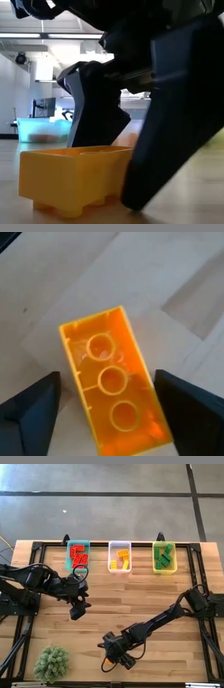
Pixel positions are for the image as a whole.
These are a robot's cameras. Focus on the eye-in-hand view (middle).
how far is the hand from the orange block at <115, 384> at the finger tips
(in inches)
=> 0.8 in
